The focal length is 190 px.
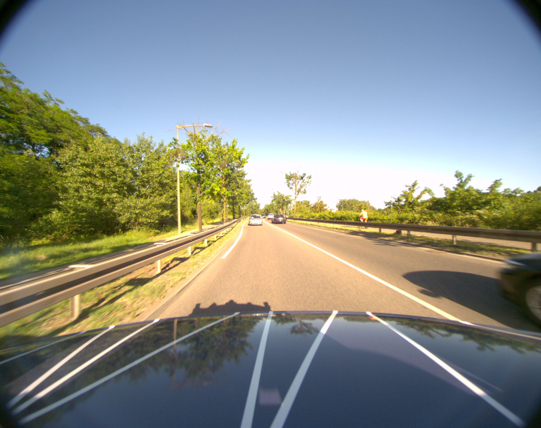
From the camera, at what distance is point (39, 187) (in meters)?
7.98

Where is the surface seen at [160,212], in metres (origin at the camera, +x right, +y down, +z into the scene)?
(-8.62, -0.32, 14.69)

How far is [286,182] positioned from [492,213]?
83.7 ft

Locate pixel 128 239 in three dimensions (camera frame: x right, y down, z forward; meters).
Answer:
(-8.12, 1.31, 10.77)

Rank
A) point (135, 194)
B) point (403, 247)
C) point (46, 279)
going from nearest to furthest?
point (46, 279), point (403, 247), point (135, 194)

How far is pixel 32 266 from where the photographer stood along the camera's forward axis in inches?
231

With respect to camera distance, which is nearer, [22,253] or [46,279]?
[46,279]

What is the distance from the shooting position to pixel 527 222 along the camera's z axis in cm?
846

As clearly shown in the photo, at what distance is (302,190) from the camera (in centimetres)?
3470

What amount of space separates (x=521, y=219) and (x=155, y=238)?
829 inches

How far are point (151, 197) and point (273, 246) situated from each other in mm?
11166

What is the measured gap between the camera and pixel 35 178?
7752mm

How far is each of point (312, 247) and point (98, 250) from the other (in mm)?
9475

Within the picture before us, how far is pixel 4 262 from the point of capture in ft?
20.0

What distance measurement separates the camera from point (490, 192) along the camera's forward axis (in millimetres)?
10394

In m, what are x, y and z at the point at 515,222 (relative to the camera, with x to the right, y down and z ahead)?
(11.76, 0.32, 9.16)

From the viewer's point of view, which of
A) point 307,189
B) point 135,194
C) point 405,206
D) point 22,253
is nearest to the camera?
point 22,253

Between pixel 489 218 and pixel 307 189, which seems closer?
pixel 489 218

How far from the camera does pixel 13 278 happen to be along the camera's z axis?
4.88 meters

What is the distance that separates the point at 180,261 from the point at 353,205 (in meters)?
28.6

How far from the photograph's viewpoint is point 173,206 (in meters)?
23.4

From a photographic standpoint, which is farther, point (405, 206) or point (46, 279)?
point (405, 206)

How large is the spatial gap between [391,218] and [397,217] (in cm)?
44
